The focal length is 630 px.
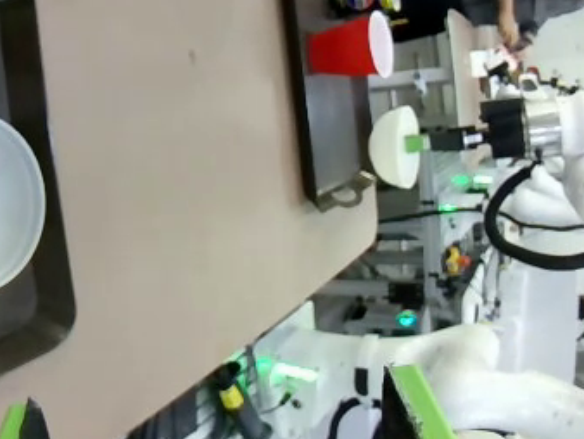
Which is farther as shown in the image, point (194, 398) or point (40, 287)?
point (194, 398)

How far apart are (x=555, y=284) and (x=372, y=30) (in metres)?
2.496

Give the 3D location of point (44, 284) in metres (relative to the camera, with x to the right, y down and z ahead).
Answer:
(-0.192, 0.054, 0.463)

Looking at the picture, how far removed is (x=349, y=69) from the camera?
93.6 centimetres

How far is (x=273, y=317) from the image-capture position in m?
0.844

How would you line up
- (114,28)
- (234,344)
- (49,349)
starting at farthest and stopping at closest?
(234,344) → (114,28) → (49,349)

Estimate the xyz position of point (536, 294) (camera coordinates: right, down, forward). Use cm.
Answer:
(125.0, 39.6, 303.2)

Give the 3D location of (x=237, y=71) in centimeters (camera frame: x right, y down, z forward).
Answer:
(-6.4, -18.0, 74.9)

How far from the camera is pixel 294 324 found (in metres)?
1.186

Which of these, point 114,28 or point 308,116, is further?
point 308,116

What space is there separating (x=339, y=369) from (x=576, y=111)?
58.7cm

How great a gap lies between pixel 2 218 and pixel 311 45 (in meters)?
0.643

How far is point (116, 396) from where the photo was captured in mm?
552

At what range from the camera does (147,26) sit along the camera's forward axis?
58.8cm

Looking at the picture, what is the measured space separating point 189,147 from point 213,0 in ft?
0.607

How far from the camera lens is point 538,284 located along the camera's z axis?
304.4 cm

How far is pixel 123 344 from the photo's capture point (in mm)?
564

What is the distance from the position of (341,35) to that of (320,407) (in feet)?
2.168

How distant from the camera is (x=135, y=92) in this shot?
57.5cm

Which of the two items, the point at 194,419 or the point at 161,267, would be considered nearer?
the point at 161,267

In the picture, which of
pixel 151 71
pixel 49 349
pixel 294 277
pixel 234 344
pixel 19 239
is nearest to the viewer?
pixel 19 239

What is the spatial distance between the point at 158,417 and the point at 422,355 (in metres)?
0.505

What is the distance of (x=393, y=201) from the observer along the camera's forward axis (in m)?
2.458
